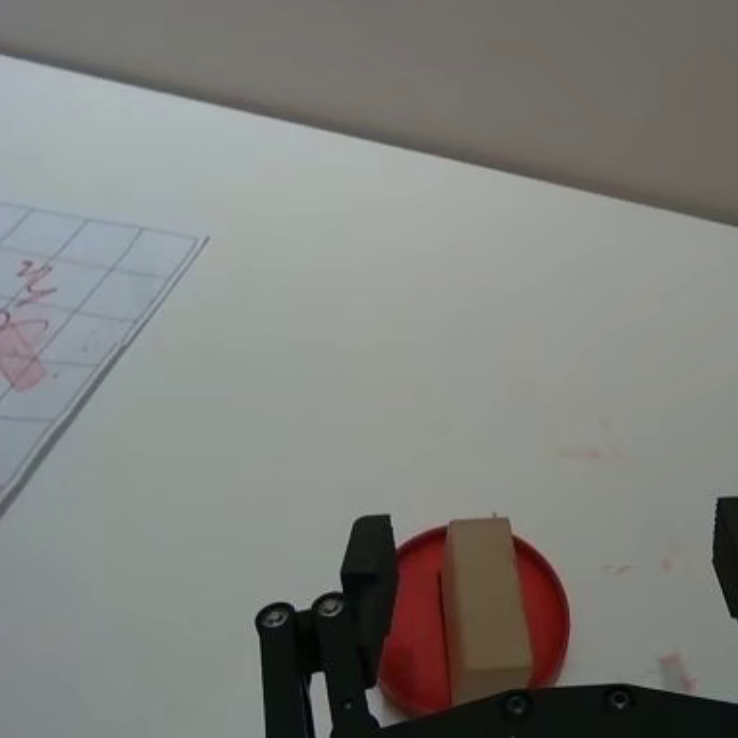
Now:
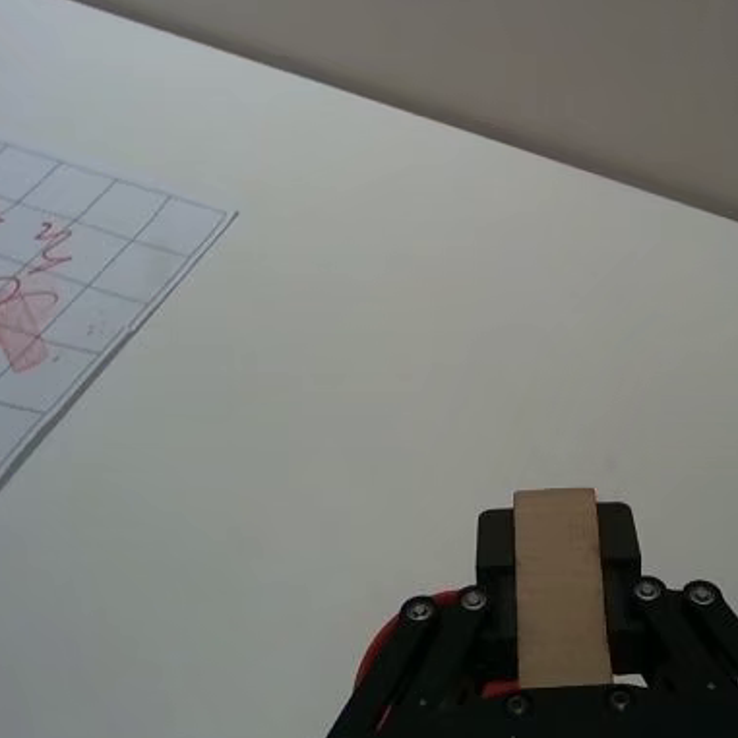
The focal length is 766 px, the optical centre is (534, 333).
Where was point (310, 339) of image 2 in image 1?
[300, 345]
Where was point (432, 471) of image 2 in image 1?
[430, 451]
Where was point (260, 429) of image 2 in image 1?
[260, 426]
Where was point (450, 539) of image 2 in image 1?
[454, 509]
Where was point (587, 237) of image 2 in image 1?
[551, 237]
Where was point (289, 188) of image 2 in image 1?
[265, 214]
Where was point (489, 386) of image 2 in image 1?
[474, 373]
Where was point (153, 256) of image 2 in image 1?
[140, 281]
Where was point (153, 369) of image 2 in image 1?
[150, 380]
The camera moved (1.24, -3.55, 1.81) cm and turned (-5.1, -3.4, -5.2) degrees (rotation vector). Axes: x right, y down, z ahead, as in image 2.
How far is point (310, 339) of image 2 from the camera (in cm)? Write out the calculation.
Match in image 1: (300, 345)
Lens distortion: small
With the camera's turn undone = (300, 345) rotated by (5.1, 3.4, 5.2) degrees = (351, 258)
Parallax in y = 258 - 339 = -81 px
Pixels from centre = 258 - 333 = -75 px
Depth = (focal length * move down - pixels from centre * move ahead) / parallax = (766 * (-3.55) - (-75) * 1.81) / (-81) = (-2719.3 - (-135.75)) / (-81) = -2583.55 / (-81) = 31.9 cm
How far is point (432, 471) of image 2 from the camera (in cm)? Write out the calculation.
Match in image 1: (430, 451)
Lens distortion: small
With the camera's turn undone = (430, 451) rotated by (5.1, 3.4, 5.2) degrees = (470, 374)
Parallax in y = 374 - 471 = -97 px
Pixels from centre = 374 - 333 = 41 px
Depth = (focal length * move down - pixels from centre * move ahead) / parallax = (766 * (-3.55) - 41 * 1.81) / (-97) = (-2719.3 - 74.21) / (-97) = -2793.51 / (-97) = 28.8 cm
